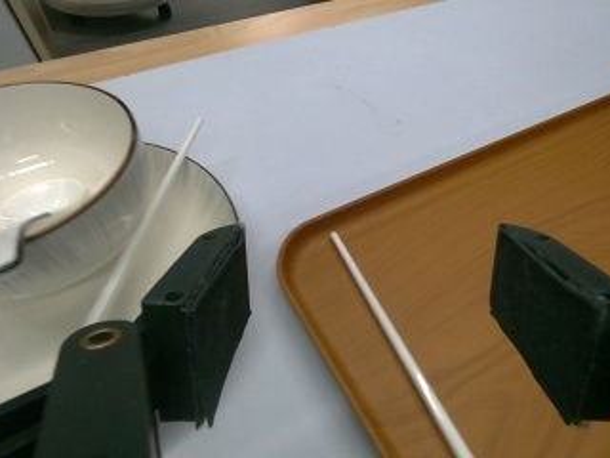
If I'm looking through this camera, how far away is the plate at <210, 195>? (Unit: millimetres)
It's roughly 234 millimeters from the lens.
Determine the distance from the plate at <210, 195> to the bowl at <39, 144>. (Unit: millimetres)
About 91 millimeters.
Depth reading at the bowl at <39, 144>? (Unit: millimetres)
223 millimeters, roughly.
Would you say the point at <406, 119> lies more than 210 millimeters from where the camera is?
yep
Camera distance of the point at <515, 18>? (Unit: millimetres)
I'd say 428 millimeters.
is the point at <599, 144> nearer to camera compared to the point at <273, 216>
nope
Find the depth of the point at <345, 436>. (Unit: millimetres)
Approximately 177 millimeters.
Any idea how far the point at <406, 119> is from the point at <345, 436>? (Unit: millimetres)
I get 231 millimeters.
